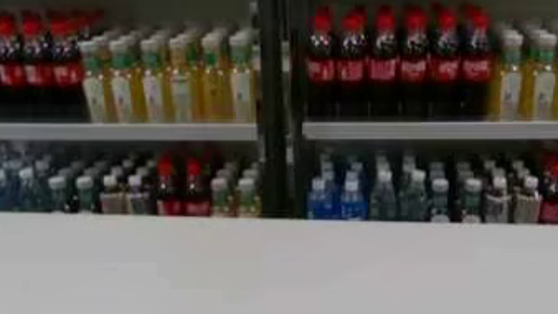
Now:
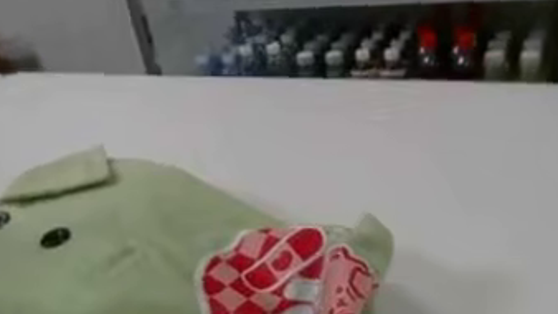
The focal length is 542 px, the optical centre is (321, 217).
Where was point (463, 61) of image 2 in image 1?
[193, 187]
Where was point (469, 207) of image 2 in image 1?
[50, 302]
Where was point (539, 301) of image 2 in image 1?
out of view
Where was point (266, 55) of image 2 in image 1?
[19, 179]
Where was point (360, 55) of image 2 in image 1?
[107, 180]
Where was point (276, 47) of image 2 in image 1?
[29, 172]
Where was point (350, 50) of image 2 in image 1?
[100, 176]
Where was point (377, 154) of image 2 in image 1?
[9, 270]
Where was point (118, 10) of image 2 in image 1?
out of view
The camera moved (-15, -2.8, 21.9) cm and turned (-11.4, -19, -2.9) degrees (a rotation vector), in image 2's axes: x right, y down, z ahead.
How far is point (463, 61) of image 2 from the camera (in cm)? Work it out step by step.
Same point in image 1: (193, 187)
Lens distortion: small
With the camera's turn undone = (193, 187) rotated by (11.4, 19, 2.9) degrees = (379, 75)
Disparity in x = 379 - 463 = -84 px
Pixels from centre = 379 - 321 = 58 px
Depth = (focal length * move right - pixels from centre * move ahead) / disparity = (542 * (-15) - 58 * 21.9) / (-84) = (-8130 - 1270.2) / (-84) = -9400.2 / (-84) = 111.9 cm
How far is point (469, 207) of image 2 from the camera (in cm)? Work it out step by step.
Same point in image 1: (50, 302)
Lens distortion: small
With the camera's turn undone = (50, 302) rotated by (11.4, 19, 2.9) degrees = (250, 182)
Disparity in x = 250 - 469 = -219 px
Pixels from centre = 250 - 321 = -71 px
Depth = (focal length * move right - pixels from centre * move ahead) / disparity = (542 * (-15) - (-71) * 21.9) / (-219) = (-8130 - (-1554.9)) / (-219) = -6575.1 / (-219) = 30.0 cm
